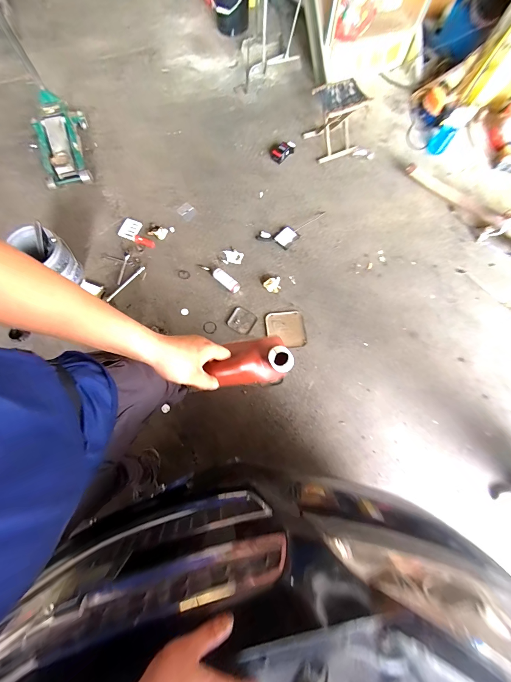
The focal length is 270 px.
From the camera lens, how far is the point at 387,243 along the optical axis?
1736mm

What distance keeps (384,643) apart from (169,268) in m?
1.66

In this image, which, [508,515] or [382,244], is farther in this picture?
[382,244]

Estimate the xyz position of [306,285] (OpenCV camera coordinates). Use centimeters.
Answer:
(30.0, -33.0, 163.4)

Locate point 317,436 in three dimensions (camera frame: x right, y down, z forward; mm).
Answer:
(310, 480, 1385)

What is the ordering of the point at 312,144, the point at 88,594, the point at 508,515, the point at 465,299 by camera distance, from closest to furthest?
1. the point at 88,594
2. the point at 508,515
3. the point at 465,299
4. the point at 312,144

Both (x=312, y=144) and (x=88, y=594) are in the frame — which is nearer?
(x=88, y=594)

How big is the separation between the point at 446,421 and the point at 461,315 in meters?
0.63

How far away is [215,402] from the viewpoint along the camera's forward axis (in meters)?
1.43

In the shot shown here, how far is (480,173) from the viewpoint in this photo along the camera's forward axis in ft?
6.37

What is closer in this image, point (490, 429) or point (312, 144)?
point (490, 429)

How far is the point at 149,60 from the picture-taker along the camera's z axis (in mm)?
1981

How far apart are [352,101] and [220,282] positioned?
56.45 inches

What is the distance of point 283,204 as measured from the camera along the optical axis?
5.844 feet

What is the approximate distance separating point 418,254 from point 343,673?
1.90 metres

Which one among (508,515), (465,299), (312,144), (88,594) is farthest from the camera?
(312,144)

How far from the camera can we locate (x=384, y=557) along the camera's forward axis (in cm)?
57.3

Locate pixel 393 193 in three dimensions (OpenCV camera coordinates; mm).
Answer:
(918, -978, 1828)

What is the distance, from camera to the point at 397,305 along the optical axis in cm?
159.4

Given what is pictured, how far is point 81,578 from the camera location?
541 mm

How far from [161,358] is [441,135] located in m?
2.56

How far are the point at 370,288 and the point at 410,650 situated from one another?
59.12 inches

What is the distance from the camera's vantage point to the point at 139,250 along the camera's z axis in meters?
1.65
